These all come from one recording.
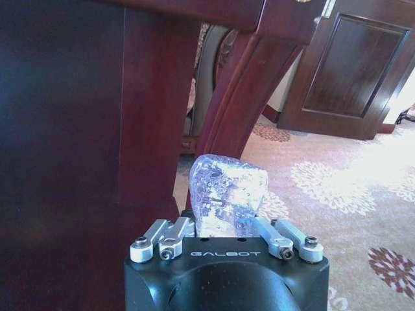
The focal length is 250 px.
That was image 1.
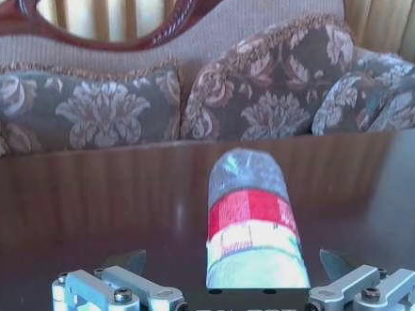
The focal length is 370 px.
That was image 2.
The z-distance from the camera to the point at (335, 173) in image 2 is 43.3 centimeters.
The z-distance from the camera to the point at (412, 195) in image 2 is 40.0 centimeters.
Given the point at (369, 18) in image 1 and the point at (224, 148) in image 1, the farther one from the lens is the point at (369, 18) in image 1.
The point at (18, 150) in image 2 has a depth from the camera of 123.6 centimeters.
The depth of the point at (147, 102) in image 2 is 136.6 centimeters.
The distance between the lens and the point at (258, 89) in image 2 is 143.9 centimeters.
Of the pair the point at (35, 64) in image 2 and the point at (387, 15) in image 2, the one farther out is the point at (387, 15) in image 2.
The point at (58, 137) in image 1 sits 65.8 centimeters from the camera.
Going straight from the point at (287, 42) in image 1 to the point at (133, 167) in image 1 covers 59.4 centimeters.
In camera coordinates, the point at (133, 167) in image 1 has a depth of 76.2 centimeters.
